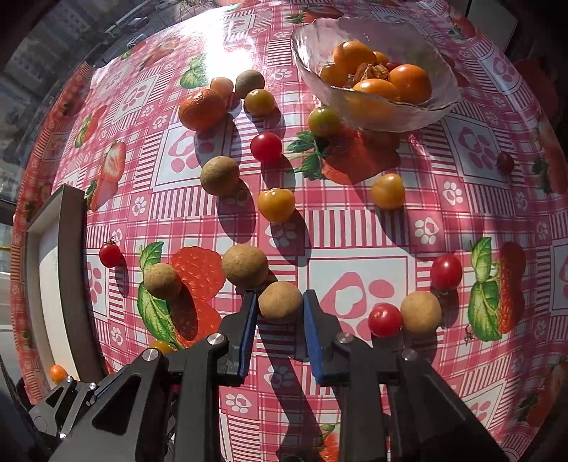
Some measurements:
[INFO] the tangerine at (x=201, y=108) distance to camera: 5.3 inches
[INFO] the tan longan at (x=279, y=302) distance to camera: 4.3 inches
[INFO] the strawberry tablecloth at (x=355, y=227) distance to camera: 5.1 inches
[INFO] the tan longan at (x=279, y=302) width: 0.9 inches
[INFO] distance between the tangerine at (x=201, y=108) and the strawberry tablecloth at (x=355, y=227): 5.5 inches
